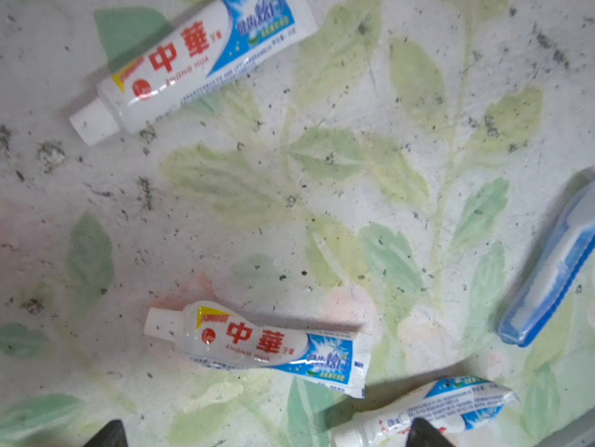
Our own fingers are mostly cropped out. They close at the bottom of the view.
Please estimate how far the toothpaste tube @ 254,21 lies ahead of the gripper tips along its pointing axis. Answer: around 8.9 cm
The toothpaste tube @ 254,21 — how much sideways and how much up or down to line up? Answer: left 0.7 cm, up 11.0 cm
